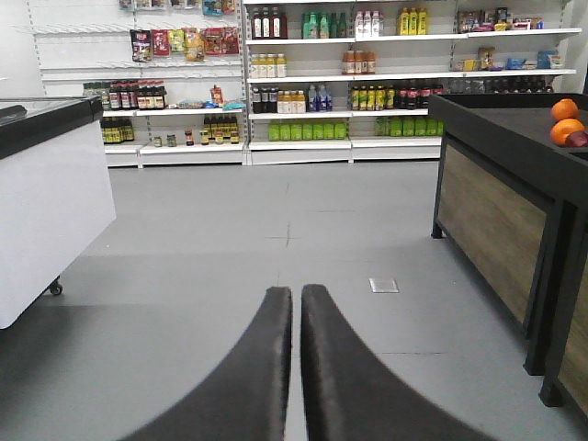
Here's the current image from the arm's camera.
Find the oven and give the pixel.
I can't spot any oven.
